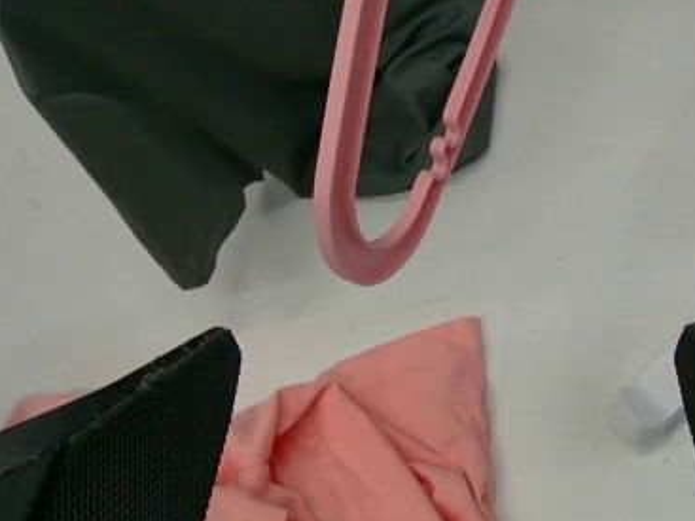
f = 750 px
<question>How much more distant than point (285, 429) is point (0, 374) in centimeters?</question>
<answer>20.2 centimetres</answer>
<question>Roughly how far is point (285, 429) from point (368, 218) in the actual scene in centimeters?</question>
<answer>16.6 centimetres</answer>
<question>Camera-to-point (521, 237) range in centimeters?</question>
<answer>49.2 centimetres</answer>
